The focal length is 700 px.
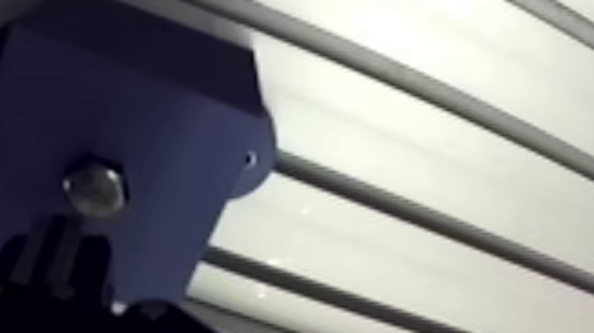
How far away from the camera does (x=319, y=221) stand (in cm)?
28.8

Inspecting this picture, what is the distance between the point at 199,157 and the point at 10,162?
5.5 cm

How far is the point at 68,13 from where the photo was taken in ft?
0.66

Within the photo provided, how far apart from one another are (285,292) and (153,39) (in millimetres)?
134

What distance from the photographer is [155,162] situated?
0.639 ft

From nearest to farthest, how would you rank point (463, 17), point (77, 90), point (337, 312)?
point (77, 90)
point (463, 17)
point (337, 312)

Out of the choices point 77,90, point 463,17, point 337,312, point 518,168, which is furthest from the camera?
point 337,312

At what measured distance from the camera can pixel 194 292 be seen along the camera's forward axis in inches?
11.75

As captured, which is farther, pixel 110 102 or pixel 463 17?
pixel 463 17

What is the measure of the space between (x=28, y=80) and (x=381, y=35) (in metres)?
0.13

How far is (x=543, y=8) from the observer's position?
0.27m

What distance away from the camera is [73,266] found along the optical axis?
15.0 centimetres

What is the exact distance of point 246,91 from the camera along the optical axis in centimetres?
20.8

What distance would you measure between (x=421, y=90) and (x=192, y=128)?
11.6cm

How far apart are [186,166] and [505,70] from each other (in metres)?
0.14

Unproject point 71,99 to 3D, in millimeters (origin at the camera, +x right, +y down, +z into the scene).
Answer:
(-62, -19, 185)

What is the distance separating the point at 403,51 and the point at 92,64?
0.12 m

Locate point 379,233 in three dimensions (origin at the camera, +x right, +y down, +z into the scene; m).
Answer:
(0.035, 0.028, 0.293)

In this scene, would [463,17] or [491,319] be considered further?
[491,319]

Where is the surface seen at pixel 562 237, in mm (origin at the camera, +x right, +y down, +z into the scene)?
(122, 32, 303)

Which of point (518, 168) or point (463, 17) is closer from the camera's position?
point (463, 17)

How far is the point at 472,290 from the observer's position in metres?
0.31

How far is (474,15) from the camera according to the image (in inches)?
10.13
